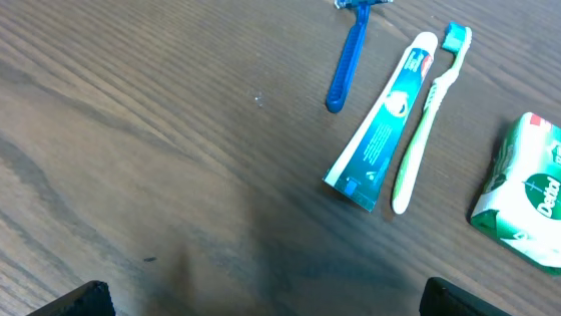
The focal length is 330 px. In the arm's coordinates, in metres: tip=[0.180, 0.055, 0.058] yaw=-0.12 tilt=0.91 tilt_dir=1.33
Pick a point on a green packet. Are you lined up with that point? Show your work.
Green packet: pixel (524, 214)
Where the gripper would land if it went straight down: (235, 312)
Error right in the picture ≈ 0.151 m
Error up in the picture ≈ 0.048 m
Picture right, in the arm's axes = (cos(yaw), sin(yaw)) = (cos(-0.12), sin(-0.12)) = (0.993, -0.120)
Picture up, in the arm's axes = (-sin(yaw), cos(yaw)) = (0.120, 0.993)
Move = error right × picture right + error up × picture up = 0.151 × (0.993, -0.120) + 0.048 × (0.120, 0.993) = (0.156, 0.030) m
New position = tip + move = (0.180, 0.055) + (0.156, 0.030) = (0.336, 0.085) m
Length of the move = √(0.156² + 0.030²) = 0.159 m
Lined up (within 0.02 m)? 0.159 ≥ 0.02, so no
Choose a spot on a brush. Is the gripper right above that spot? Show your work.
Brush: pixel (458, 40)
Where the gripper would land if it went straight down: (235, 312)
Error right in the picture ≈ 0.165 m
Error up in the picture ≈ 0.198 m
Picture right, in the arm's axes = (cos(yaw), sin(yaw)) = (cos(-0.12), sin(-0.12)) = (0.993, -0.120)
Picture up, in the arm's axes = (-sin(yaw), cos(yaw)) = (0.120, 0.993)
Move = error right × picture right + error up × picture up = 0.165 × (0.993, -0.120) + 0.198 × (0.120, 0.993) = (0.188, 0.177) m
New position = tip + move = (0.180, 0.055) + (0.188, 0.177) = (0.368, 0.232) m
Length of the move = √(0.188² + 0.177²) = 0.258 m
Lined up (within 0.02 m)? 0.258 ≥ 0.02, so no
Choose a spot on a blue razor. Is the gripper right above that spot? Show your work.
Blue razor: pixel (344, 74)
Where the gripper would land if it went straight down: (235, 312)
Error right in the picture ≈ 0.069 m
Error up in the picture ≈ 0.153 m
Picture right, in the arm's axes = (cos(yaw), sin(yaw)) = (cos(-0.12), sin(-0.12)) = (0.993, -0.120)
Picture up, in the arm's axes = (-sin(yaw), cos(yaw)) = (0.120, 0.993)
Move = error right × picture right + error up × picture up = 0.069 × (0.993, -0.120) + 0.153 × (0.120, 0.993) = (0.087, 0.144) m
New position = tip + move = (0.180, 0.055) + (0.087, 0.144) = (0.267, 0.199) m
Length of the move = √(0.087² + 0.144²) = 0.168 m
Lined up (within 0.02 m)? 0.168 ≥ 0.02, so no
